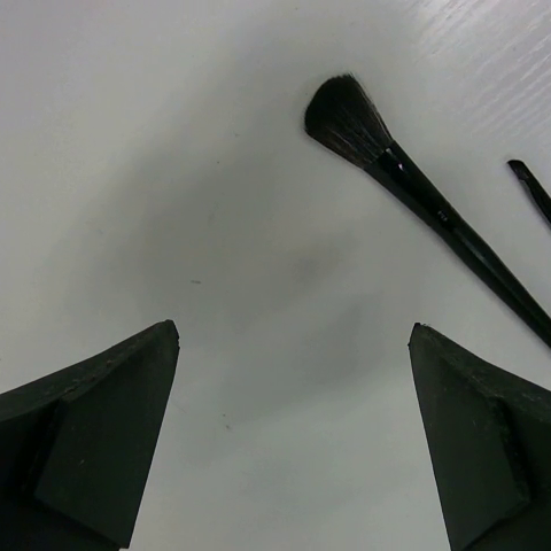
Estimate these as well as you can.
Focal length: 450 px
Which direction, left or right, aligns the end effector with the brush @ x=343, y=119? right
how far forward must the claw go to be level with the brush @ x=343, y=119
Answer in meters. 0.06
